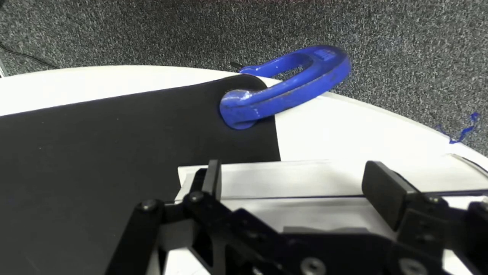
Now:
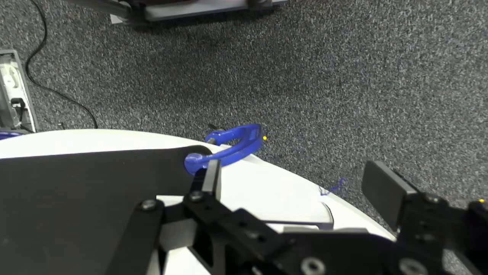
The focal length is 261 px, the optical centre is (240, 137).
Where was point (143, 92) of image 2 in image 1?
[134, 48]
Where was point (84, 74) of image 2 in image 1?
[61, 32]
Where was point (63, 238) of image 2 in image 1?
[49, 238]
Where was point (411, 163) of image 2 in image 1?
[451, 104]
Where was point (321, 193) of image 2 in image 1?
[451, 140]
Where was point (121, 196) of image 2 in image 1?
[123, 172]
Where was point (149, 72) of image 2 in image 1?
[138, 22]
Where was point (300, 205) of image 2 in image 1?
[421, 161]
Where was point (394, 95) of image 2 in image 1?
[435, 23]
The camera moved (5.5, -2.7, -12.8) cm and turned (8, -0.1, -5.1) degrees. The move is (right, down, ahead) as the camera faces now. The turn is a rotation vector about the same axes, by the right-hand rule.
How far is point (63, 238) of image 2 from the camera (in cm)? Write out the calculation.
In image 1: (49, 238)
Lens distortion: small
Corrected for the turn = (49, 238) rotated by (-8, 0.1, 5.1) degrees = (27, 263)
Disparity in x = 27 - 63 = -36 px
Pixels from centre = 27 - 240 = -213 px
Depth = (focal length × move right - pixels from centre × move ahead) / disparity = (261 × 5.5 - (-213) × (-12.8)) / (-36) = (1435.5 - 2726.4) / (-36) = -1290.9 / (-36) = 35.9 cm
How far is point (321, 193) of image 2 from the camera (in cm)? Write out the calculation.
In image 1: (451, 140)
Lens distortion: small
Corrected for the turn = (451, 140) rotated by (-8, 0.1, 5.1) degrees = (453, 196)
Disparity in x = 453 - 321 = 132 px
Pixels from centre = 453 - 240 = 213 px
Depth = (focal length × move right - pixels from centre × move ahead) / disparity = (261 × 5.5 - 213 × (-12.8)) / 132 = (1435.5 - (-2726.4)) / 132 = 4161.9 / 132 = 31.5 cm
